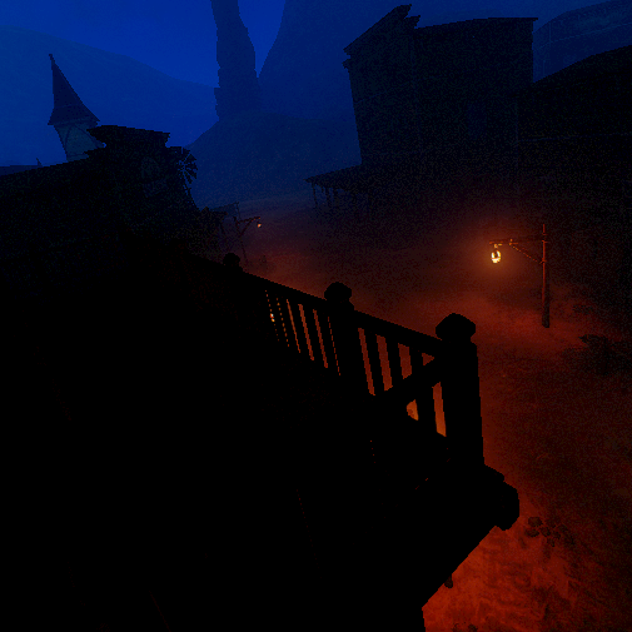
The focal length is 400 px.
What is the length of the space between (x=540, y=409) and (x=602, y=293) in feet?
21.6

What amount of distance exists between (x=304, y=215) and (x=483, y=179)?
69.8ft

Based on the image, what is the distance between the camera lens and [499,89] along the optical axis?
23658 millimetres

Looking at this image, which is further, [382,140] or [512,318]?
[382,140]

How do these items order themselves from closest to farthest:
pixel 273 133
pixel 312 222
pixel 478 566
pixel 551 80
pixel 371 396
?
1. pixel 371 396
2. pixel 478 566
3. pixel 551 80
4. pixel 312 222
5. pixel 273 133

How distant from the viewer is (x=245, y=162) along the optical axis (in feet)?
230

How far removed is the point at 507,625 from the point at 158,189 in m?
20.7

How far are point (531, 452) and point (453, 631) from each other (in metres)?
4.02

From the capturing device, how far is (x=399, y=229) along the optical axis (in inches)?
993

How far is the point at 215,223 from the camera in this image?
70.5ft

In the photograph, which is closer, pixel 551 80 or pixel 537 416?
pixel 537 416

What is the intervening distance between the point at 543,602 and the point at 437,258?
16.6 meters

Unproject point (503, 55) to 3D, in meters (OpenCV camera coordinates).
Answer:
(11.31, -15.76, 22.95)

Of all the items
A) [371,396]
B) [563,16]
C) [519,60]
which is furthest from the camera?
[563,16]

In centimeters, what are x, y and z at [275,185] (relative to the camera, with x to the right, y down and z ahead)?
(-667, -2190, 6499)

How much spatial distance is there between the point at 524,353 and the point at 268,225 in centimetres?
3058

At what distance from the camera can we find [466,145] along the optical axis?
24.4 m

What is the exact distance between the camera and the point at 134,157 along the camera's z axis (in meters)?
17.6

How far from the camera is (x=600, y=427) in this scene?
9.00m

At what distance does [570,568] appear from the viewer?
665 cm

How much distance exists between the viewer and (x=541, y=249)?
17209mm

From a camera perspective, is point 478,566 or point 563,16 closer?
point 478,566

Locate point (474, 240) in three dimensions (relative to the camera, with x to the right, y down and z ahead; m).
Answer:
(8.95, -4.33, 22.30)
